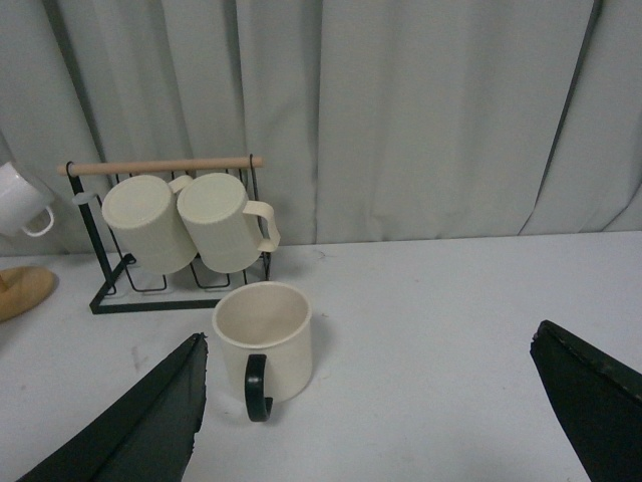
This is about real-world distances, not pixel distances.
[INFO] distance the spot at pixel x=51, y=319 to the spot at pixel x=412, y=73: 54.8 centimeters
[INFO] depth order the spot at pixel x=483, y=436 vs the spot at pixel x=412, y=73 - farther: the spot at pixel x=412, y=73
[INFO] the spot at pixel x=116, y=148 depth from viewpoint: 54.4 centimeters
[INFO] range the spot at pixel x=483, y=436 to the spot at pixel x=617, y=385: 33.1 centimeters
